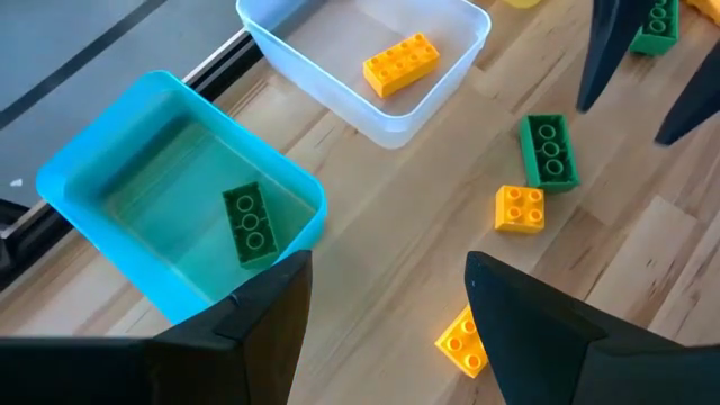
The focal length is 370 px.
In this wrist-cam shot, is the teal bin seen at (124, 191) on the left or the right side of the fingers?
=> Left
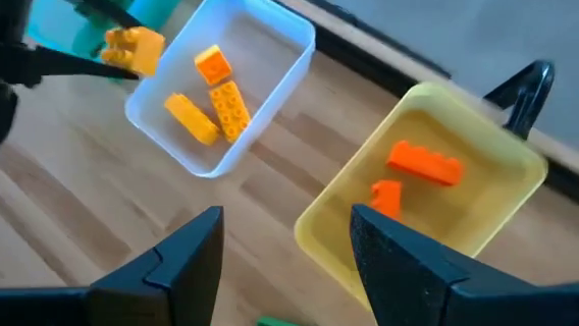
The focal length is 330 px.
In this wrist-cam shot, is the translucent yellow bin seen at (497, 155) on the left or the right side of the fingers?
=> Right
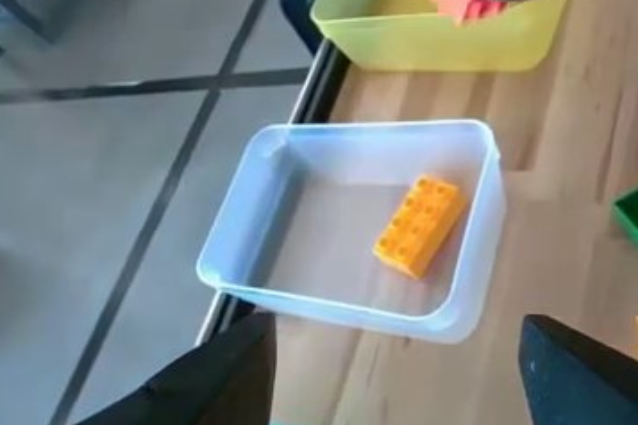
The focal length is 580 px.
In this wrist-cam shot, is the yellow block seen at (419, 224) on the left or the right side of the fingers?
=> Right
